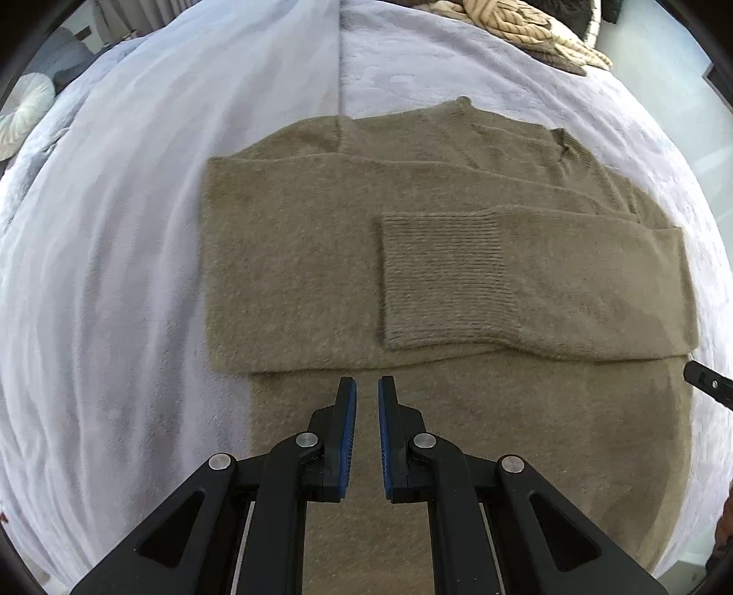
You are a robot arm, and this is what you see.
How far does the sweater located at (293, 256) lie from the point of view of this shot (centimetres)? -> About 16.0 centimetres.
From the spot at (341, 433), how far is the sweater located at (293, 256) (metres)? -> It comes to 0.112 metres.
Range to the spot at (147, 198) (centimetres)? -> It's roughly 16.0 centimetres from the lens.
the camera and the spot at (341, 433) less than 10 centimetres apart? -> Yes
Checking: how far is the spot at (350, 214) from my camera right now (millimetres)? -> Roughly 168 millimetres from the viewpoint.
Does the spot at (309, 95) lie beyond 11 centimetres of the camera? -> Yes
